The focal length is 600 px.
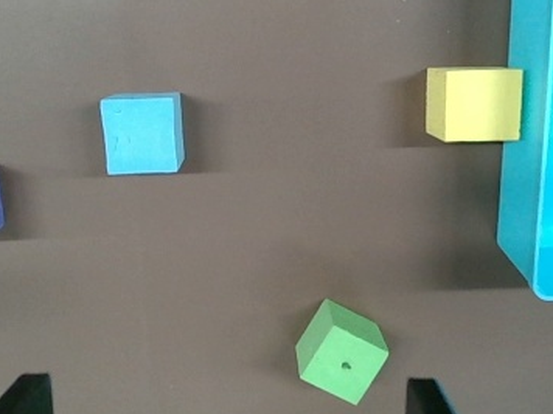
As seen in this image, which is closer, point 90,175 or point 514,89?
point 514,89

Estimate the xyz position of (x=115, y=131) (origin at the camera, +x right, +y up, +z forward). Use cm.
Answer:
(-13.2, 6.3, 49.0)

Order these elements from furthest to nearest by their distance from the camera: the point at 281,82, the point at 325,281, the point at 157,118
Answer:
the point at 325,281 > the point at 281,82 > the point at 157,118

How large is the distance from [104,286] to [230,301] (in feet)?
0.404

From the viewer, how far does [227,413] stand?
2.067 ft

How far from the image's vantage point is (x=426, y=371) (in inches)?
24.58

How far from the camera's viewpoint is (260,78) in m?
0.540

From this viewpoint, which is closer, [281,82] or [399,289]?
[281,82]

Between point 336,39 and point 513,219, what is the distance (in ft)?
0.741

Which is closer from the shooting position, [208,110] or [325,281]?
[208,110]

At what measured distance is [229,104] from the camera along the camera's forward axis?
0.545 metres

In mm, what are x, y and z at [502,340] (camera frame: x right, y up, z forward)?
(230, -135, 618)

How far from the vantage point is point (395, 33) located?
533 mm

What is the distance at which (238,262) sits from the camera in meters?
0.586

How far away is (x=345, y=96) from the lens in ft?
1.793

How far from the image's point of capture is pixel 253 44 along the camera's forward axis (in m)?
0.531

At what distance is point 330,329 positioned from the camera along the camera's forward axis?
0.546m

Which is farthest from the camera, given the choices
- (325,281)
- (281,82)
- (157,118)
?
(325,281)

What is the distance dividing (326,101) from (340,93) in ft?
0.048

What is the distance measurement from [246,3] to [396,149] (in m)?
0.192

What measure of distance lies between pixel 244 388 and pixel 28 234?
0.263 meters

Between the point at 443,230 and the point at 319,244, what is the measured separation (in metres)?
0.121

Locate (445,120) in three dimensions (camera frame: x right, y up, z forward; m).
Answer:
(0.141, 0.073, 0.501)
